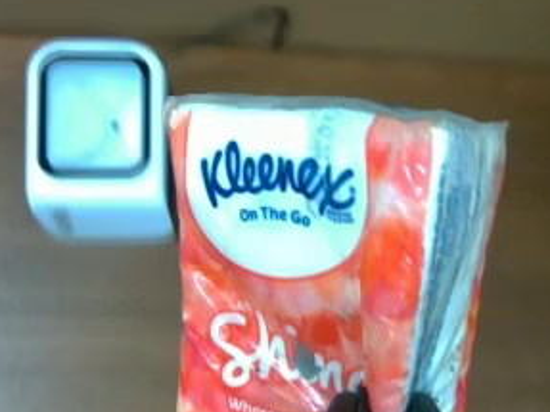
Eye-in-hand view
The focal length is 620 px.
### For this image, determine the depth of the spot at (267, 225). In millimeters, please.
approx. 98 mm

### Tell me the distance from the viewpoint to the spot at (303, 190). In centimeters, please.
approx. 9 cm

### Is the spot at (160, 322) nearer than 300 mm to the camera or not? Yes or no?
no

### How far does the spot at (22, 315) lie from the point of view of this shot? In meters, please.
approx. 0.47 m

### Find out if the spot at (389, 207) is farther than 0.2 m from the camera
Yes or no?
no

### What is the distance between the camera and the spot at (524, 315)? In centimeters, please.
approx. 45 cm

